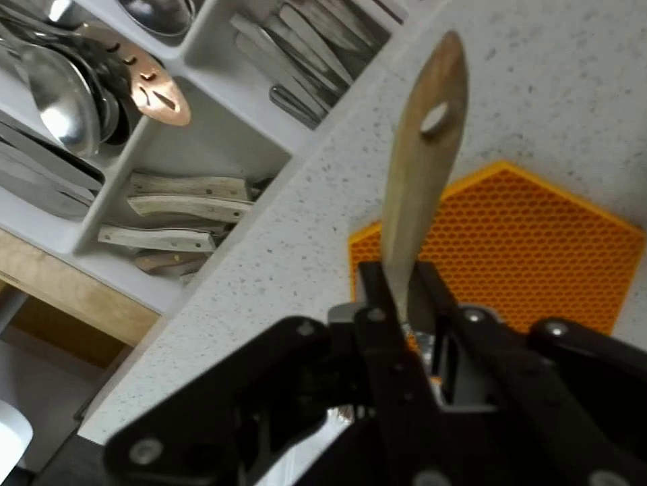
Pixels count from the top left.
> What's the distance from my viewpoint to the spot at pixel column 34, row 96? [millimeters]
395
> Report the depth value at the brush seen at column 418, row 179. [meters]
0.15
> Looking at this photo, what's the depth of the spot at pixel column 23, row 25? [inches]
15
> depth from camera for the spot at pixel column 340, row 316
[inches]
6
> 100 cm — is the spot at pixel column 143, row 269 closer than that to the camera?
yes
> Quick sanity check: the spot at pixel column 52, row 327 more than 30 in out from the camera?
yes
